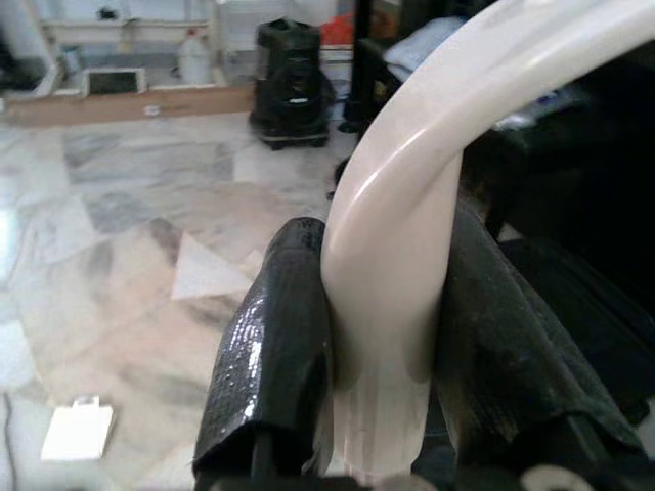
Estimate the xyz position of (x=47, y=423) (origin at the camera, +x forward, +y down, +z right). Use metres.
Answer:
(0.743, 0.334, -0.506)

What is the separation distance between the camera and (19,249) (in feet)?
3.465

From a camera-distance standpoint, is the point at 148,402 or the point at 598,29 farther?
the point at 148,402

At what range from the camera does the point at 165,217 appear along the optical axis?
119.6cm

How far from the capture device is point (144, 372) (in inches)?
32.40

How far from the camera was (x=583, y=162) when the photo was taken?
0.818 metres

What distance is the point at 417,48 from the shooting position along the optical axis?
966 mm

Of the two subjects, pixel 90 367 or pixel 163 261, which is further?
pixel 163 261

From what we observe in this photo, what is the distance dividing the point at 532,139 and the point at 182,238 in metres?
0.875

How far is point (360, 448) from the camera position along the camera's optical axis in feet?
0.286

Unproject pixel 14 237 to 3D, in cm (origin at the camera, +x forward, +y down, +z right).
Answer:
(108.8, -0.2, -82.7)

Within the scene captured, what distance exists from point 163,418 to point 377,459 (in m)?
0.795

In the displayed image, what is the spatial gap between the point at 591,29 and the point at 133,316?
100.2cm

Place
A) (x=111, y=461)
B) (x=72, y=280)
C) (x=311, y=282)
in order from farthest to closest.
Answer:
(x=72, y=280)
(x=111, y=461)
(x=311, y=282)

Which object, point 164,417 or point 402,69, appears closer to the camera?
point 164,417

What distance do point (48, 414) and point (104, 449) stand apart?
13.9cm

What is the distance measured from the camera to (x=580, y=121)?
78.3 centimetres

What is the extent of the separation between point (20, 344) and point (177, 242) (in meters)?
0.405

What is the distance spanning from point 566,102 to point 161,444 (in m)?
0.968

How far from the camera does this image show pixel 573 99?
30.76 inches

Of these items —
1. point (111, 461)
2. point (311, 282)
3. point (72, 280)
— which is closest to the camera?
point (311, 282)

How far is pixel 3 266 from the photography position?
39.76 inches

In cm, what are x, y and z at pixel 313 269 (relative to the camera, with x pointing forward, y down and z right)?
(6.8, 0.5, -0.2)
